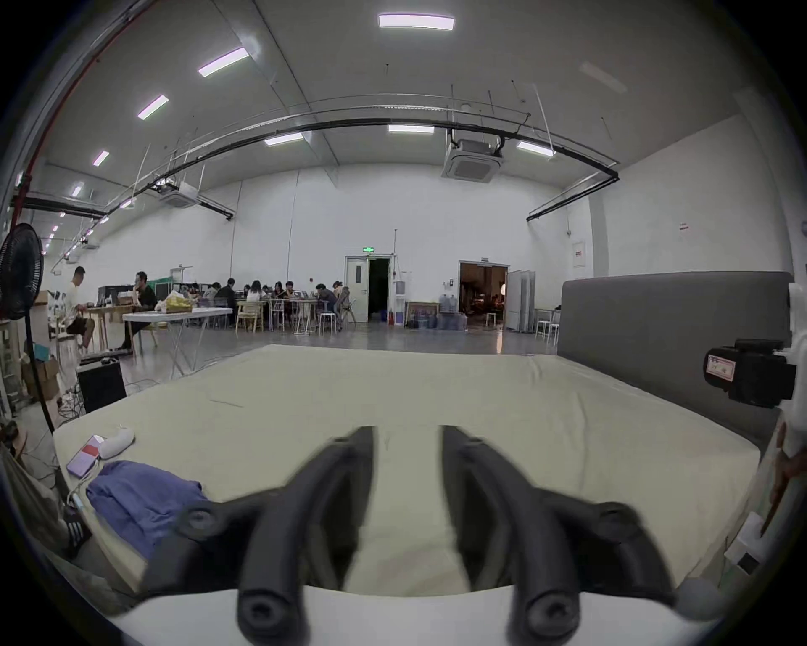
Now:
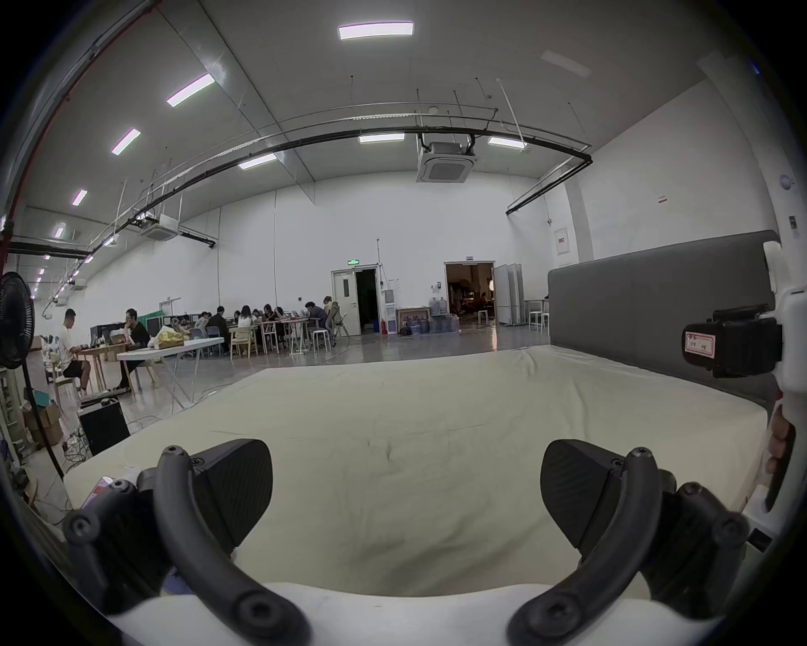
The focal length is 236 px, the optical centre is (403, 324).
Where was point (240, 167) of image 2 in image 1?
[265, 142]
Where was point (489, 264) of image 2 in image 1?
[503, 268]
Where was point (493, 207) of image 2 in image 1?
[514, 212]
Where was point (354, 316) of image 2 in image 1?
[363, 303]
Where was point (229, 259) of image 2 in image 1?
[245, 233]
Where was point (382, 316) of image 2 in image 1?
[391, 307]
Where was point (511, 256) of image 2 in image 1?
[527, 263]
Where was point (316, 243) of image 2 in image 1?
[333, 226]
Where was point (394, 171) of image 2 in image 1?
[420, 164]
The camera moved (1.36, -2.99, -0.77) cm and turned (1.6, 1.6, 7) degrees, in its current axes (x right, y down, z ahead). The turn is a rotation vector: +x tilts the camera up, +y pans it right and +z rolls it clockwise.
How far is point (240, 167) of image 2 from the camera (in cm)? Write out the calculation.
Same point in image 1: (265, 142)
Lens distortion: too large to triangulate
Depth ≈ 484.4 cm
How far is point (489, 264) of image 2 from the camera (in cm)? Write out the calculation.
Same point in image 1: (503, 268)
Lens distortion: small
Without the rotation = (503, 268) rotated by (-1.6, -1.6, -7) degrees = (488, 264)
Disparity in x = 488 - 489 = -1 px, too small to triangulate
Depth ≈ 753.2 cm
